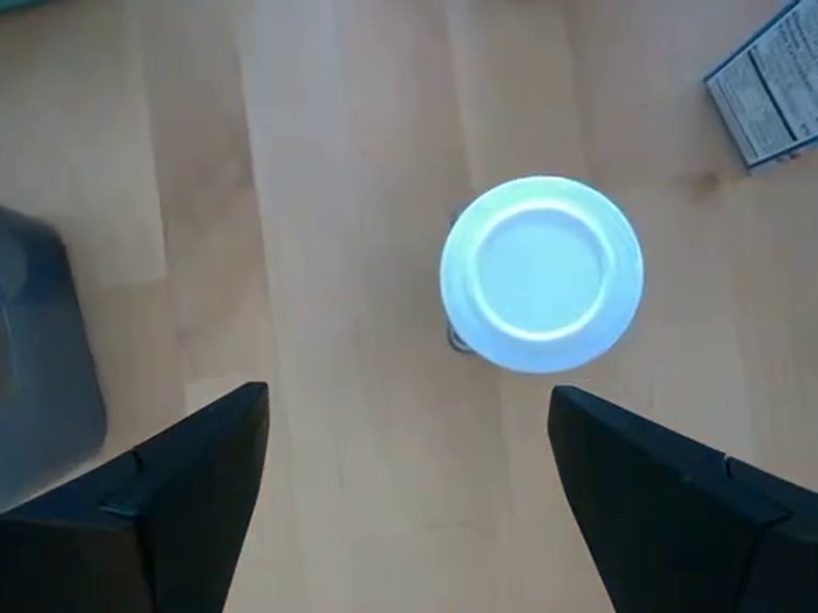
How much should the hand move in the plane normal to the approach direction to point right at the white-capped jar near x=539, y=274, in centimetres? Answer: It's 3.0 centimetres to the right and 2.1 centimetres up in the gripper's frame.
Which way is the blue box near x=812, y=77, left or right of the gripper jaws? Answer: Right, as far as I can tell.
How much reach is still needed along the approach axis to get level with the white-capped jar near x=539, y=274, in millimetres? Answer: I'd say 21 millimetres.
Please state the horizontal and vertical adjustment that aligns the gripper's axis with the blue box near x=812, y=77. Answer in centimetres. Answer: The sideways and vertical offset from the gripper's axis to the blue box near x=812, y=77 is 12.2 centimetres to the right and 6.5 centimetres up.
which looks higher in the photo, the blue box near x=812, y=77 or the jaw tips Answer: The blue box near x=812, y=77 is higher in the photo.
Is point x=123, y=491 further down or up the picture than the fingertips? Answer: In the picture, point x=123, y=491 appears further down.
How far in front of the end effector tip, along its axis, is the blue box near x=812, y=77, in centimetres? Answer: Still 7.6 centimetres.
